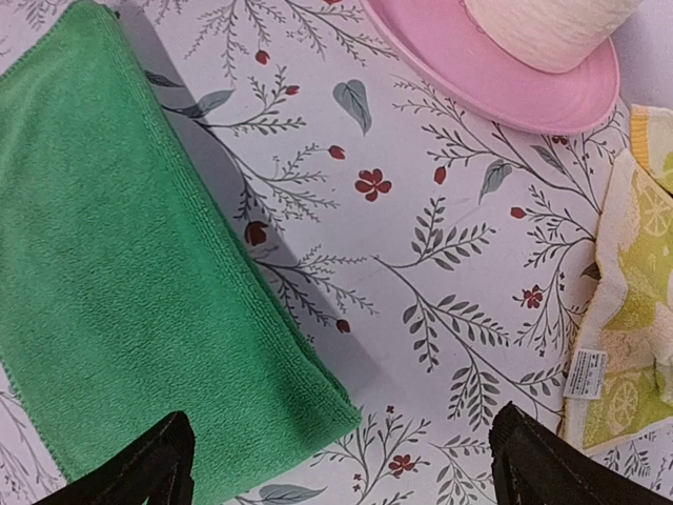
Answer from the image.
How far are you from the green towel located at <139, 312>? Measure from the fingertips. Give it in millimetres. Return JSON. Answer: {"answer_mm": 100}
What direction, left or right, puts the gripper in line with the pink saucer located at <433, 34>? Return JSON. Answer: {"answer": "right"}
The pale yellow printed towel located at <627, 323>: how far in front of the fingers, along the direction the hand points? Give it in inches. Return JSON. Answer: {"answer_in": 2.5}
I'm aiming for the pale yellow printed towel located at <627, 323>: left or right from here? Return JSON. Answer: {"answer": "right"}
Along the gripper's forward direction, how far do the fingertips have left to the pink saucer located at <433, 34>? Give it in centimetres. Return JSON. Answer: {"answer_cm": 15.8}
